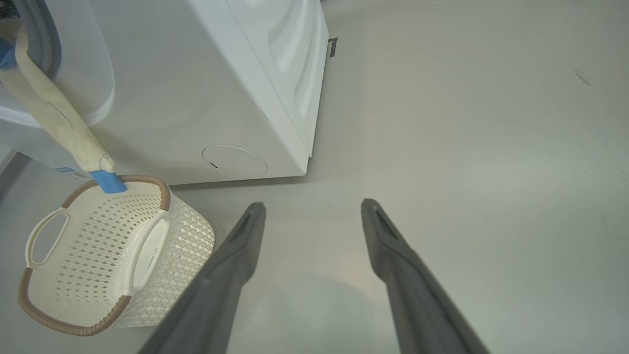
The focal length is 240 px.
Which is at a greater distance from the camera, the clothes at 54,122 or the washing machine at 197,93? The clothes is more distant.
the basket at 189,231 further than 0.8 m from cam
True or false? false
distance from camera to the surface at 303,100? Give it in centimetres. That's 44.6 cm.
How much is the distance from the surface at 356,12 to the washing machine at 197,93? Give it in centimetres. Best guess: 64.1 cm.
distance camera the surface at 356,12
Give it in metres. About 0.714 m.
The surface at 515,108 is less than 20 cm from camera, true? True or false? false
